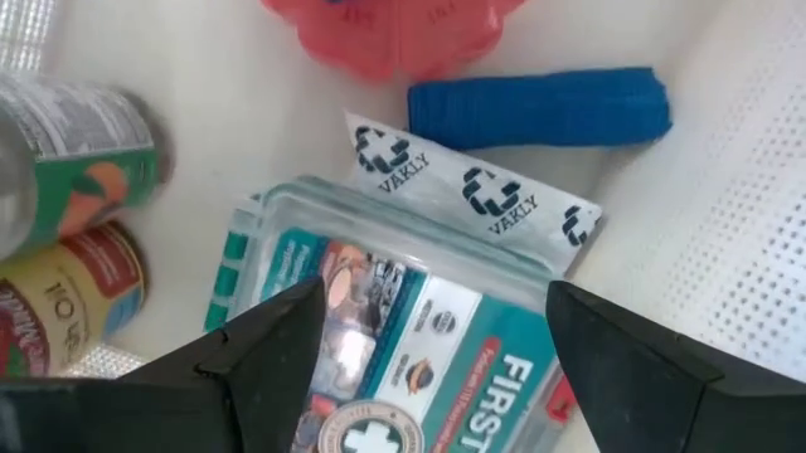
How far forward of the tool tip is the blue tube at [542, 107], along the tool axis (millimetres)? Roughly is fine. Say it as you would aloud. eighty-three millimetres
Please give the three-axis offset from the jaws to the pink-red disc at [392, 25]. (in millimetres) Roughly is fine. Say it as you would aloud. sixteen millimetres to the left; seventy-eight millimetres up; ninety-four millimetres forward
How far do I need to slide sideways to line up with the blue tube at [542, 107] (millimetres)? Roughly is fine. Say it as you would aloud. forty-seven millimetres to the right
